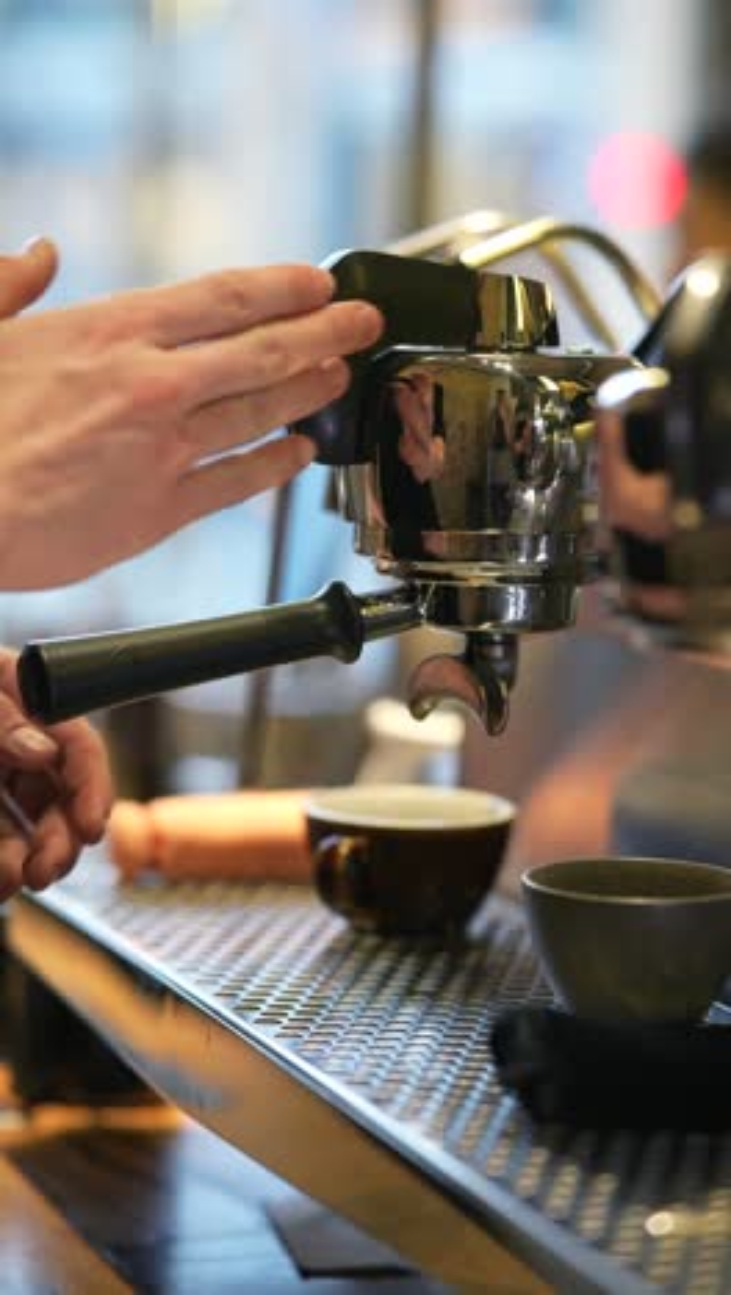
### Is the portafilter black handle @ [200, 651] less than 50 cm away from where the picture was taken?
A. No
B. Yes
A

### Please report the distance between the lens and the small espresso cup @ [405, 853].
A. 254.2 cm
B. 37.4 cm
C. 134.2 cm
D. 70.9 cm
C

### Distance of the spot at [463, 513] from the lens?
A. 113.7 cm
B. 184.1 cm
A

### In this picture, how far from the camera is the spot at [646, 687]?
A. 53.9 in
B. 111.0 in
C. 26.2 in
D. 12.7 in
A

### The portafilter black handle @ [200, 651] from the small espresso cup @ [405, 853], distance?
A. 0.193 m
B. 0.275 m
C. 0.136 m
B

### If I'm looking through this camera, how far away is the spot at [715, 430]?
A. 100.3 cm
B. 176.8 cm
A

